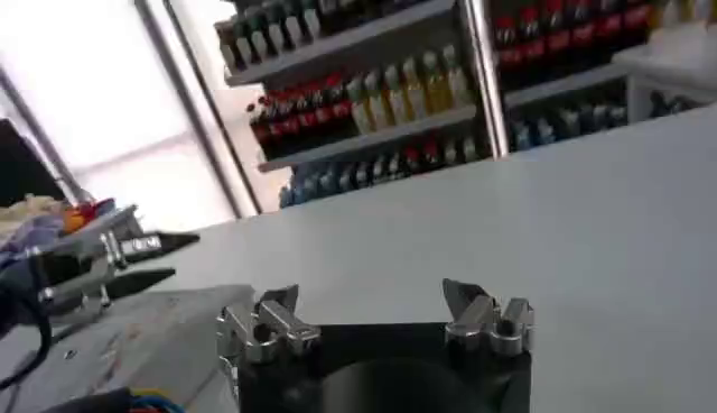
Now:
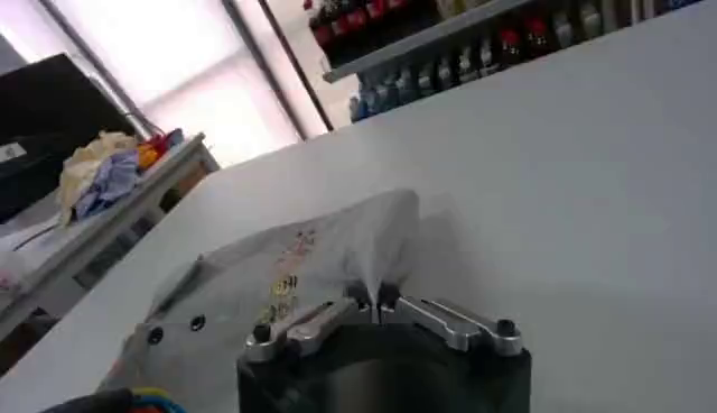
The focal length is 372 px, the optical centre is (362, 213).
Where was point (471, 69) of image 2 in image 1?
[382, 174]
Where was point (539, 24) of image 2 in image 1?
[434, 147]
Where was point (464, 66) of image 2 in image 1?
[377, 172]
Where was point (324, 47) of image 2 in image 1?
[261, 142]
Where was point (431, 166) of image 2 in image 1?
[304, 247]
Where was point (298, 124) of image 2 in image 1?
[234, 204]
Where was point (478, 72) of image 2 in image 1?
[388, 177]
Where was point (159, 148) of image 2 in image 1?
[87, 215]
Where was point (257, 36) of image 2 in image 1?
[204, 124]
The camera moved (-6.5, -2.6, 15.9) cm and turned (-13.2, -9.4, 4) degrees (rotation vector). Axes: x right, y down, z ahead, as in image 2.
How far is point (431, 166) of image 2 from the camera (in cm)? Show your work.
Match in image 1: (304, 247)
Lens distortion: small
With the camera's turn undone = (304, 247) rotated by (13.2, 9.4, -4) degrees = (365, 163)
Disparity in x = 365 − 431 = -66 px
Pixels from centre = 365 − 362 = 3 px
Depth = (focal length × move right − pixels from centre × move ahead) / disparity = (372 × (-6.5) − 3 × 15.9) / (-66) = (-2418 − 47.7) / (-66) = -2465.7 / (-66) = 37.4 cm
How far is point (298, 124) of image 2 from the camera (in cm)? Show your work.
Match in image 1: (234, 204)
Lens distortion: small
With the camera's turn undone = (234, 204) rotated by (13.2, 9.4, -4) degrees = (293, 125)
Disparity in x = 293 − 298 = -5 px, too small to triangulate
Depth ≈ 227.6 cm
